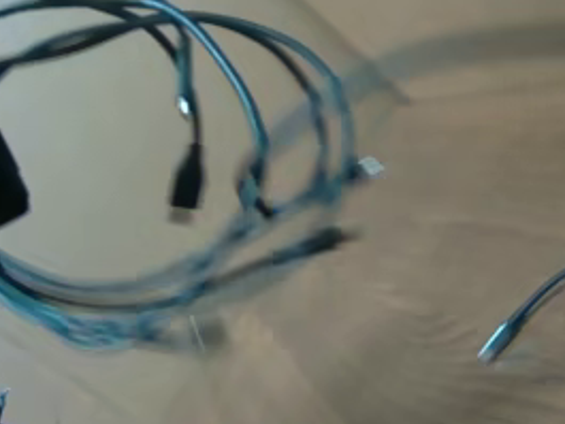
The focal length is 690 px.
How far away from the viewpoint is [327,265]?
860 millimetres

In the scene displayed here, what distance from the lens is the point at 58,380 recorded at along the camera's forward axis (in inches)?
38.42

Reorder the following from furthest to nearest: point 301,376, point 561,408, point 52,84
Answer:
point 52,84 → point 301,376 → point 561,408

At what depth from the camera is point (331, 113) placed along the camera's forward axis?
1.036 m

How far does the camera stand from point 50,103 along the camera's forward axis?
952 mm

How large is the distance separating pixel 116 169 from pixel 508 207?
1.900 ft

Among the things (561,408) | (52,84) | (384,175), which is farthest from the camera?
(52,84)

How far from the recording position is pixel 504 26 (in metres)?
0.644

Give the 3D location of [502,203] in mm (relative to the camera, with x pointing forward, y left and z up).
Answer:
(597, -194, 8)

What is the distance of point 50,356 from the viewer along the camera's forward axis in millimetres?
972

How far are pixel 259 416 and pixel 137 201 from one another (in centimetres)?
37.5

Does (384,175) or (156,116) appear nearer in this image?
(384,175)

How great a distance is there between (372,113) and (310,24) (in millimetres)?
163

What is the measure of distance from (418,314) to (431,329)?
33 mm

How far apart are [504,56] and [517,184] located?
17.2 cm

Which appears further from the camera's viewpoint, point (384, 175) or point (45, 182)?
point (45, 182)

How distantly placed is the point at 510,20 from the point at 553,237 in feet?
0.765

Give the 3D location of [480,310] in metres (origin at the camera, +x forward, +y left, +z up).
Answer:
(0.522, -0.152, -0.075)

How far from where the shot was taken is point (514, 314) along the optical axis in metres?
0.483

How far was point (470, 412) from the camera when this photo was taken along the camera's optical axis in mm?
457

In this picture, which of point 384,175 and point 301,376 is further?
point 384,175

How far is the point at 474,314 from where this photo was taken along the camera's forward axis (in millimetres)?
526

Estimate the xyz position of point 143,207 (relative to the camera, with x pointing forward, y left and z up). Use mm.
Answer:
(986, 190, 7)
